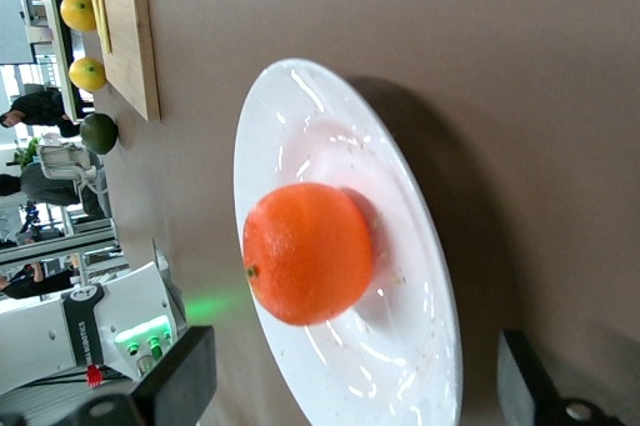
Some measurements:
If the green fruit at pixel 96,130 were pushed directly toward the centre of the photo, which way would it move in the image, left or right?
Right

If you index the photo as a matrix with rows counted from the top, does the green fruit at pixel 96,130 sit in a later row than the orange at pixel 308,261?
No

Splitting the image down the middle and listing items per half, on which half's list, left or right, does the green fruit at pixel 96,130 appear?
Left

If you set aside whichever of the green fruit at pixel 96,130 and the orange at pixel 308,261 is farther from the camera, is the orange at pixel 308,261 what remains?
Yes

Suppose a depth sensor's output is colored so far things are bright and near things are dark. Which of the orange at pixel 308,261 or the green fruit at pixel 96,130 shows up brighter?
The green fruit

